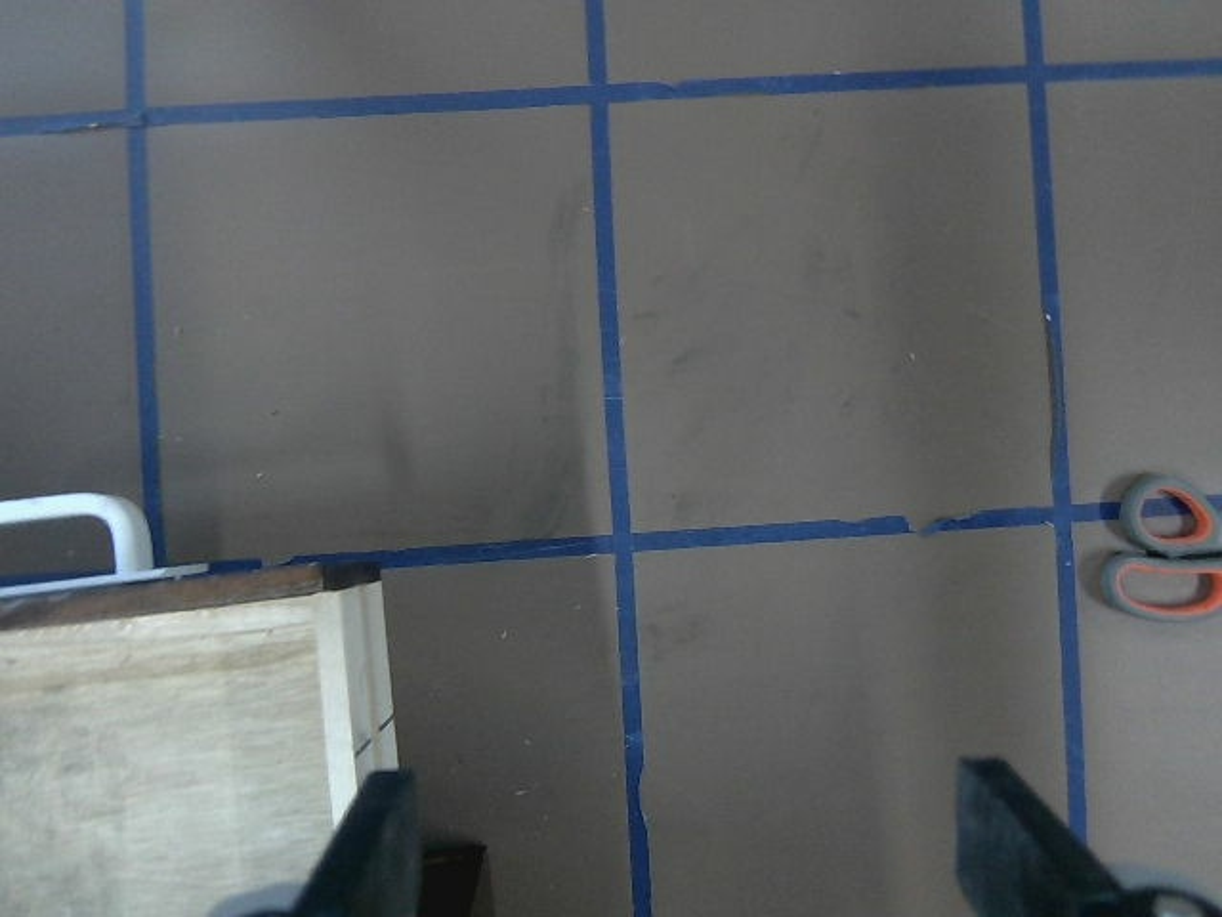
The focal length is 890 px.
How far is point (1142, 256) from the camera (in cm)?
47.9
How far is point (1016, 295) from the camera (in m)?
0.477
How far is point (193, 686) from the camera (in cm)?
34.8
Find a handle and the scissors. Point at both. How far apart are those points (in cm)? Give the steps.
Handle: at (1177, 488), depth ≈ 47.4 cm
Scissors: at (1190, 554), depth ≈ 48.2 cm
Offset in the image plane ≈ 3.9 cm
Depth offset = 48.2 − 47.4 = 0.8 cm
Total distance = √(offset in the image plane² + depth offset²) = √(3.9² + 0.8²) = 4.0 cm
